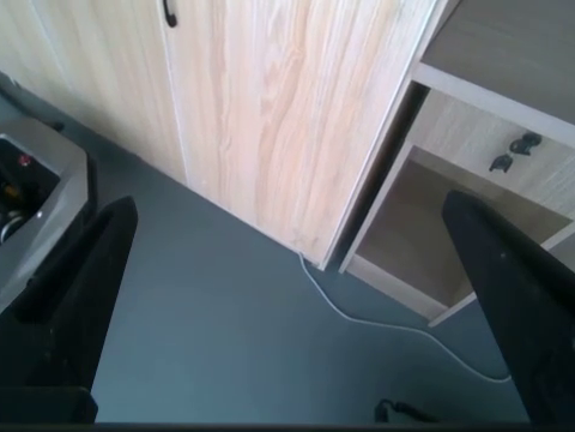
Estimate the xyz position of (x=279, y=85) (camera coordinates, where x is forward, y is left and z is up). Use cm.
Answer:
(68.5, 1.2, 22.0)

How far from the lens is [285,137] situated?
2.528 ft

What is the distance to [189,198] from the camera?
1202 millimetres

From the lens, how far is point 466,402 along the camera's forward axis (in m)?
1.029

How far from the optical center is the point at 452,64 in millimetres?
556

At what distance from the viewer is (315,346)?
103.4cm

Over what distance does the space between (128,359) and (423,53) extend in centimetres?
89.2

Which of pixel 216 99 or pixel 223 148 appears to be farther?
pixel 223 148

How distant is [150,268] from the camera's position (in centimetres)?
107.1

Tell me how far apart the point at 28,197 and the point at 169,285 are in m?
0.410

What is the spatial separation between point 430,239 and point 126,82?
856 mm

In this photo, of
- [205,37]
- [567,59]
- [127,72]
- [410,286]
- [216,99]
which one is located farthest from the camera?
[410,286]

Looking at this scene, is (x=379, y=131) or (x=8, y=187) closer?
(x=379, y=131)

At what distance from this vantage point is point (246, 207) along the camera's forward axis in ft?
3.383

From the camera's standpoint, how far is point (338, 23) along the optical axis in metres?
0.557

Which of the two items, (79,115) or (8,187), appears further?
(79,115)

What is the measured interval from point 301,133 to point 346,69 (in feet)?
0.548

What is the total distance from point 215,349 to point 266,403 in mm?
178

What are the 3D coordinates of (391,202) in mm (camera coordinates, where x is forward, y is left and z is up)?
(1134, -288, 35)

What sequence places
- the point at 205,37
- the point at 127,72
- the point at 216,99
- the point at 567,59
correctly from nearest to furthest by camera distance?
the point at 567,59
the point at 205,37
the point at 216,99
the point at 127,72

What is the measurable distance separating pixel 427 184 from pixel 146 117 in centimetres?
79.3

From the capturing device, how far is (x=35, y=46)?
0.979m

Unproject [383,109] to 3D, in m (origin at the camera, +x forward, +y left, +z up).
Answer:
(0.625, -0.147, 0.160)
